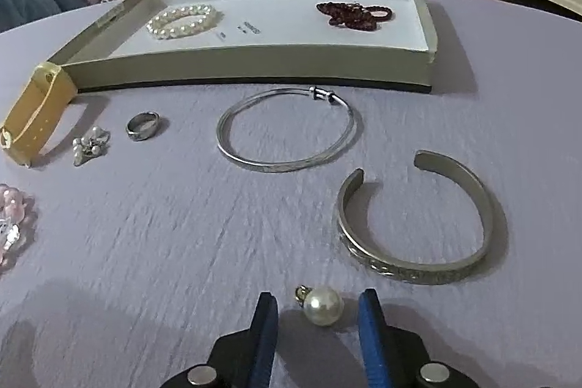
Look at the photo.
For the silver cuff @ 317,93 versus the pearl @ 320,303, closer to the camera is the pearl.
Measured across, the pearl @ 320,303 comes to 1.4 centimeters.
